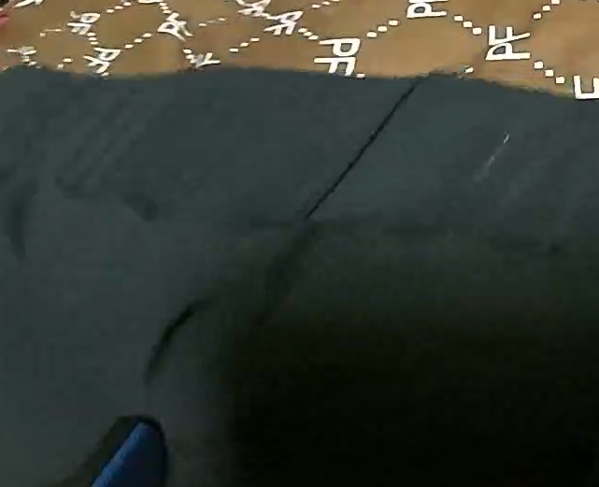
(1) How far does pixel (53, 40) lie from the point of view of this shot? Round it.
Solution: Maybe 46 cm.
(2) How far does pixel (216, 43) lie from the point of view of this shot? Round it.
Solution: Maybe 42 cm.
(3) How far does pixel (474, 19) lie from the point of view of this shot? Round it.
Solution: Maybe 33 cm.
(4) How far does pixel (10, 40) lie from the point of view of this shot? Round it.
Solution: Maybe 62 cm.
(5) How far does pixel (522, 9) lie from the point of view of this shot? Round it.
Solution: Maybe 32 cm.
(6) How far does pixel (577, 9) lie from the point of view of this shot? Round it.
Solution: Maybe 30 cm.
